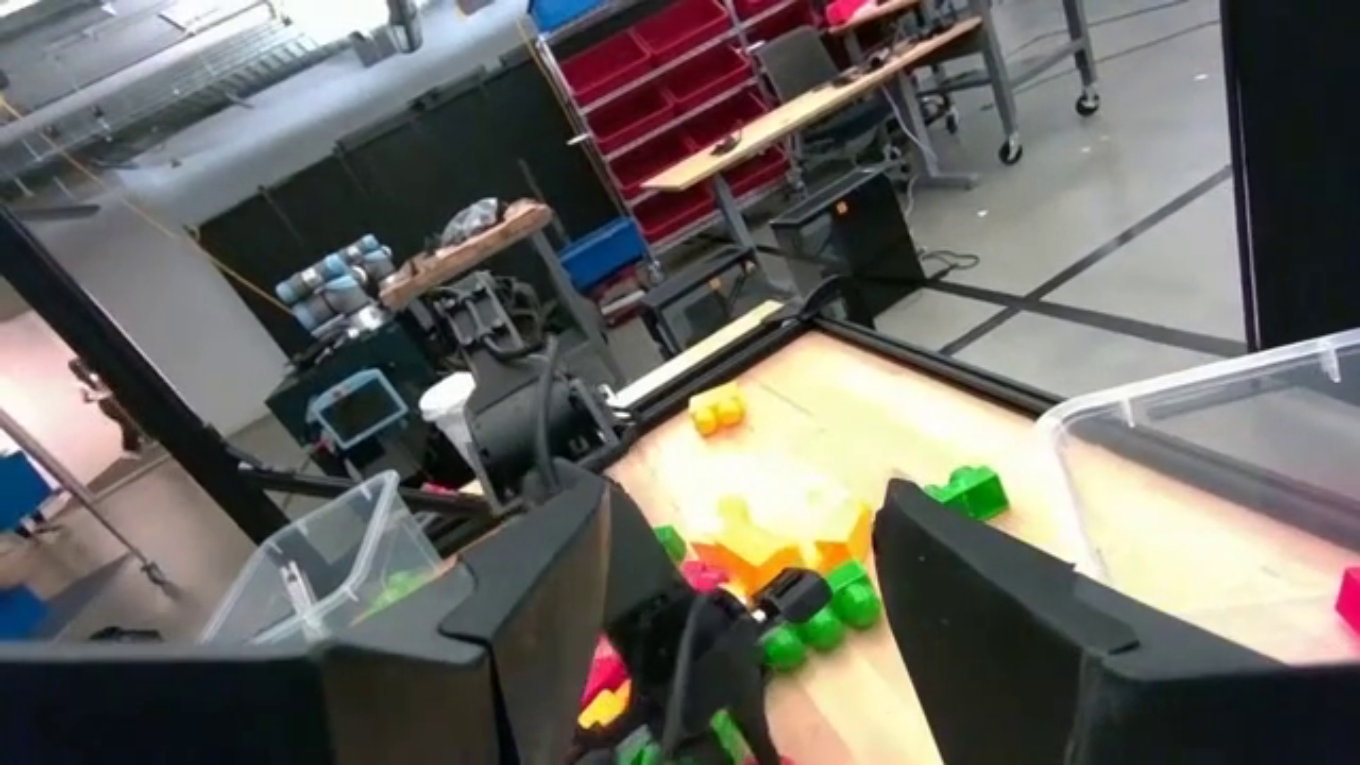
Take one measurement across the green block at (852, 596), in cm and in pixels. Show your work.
True span ≈ 4.5 cm
Edge pixels: (838, 568), (867, 625)
Span in pixels = sqrt((867 - 838)^2 + (625 - 568)^2) = 64 px
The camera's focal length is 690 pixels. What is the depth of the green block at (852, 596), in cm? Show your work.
Distance = focal length * true span / span in pixels = 690 * 4.5 / 64 = 48.5 cm
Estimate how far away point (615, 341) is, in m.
3.76
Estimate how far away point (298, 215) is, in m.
4.32
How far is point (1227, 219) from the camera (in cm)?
232.7
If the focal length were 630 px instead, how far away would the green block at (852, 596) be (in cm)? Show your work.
Distance = focal length * true span / span in pixels = 630 * 4.5 / 64 = 44.3 cm
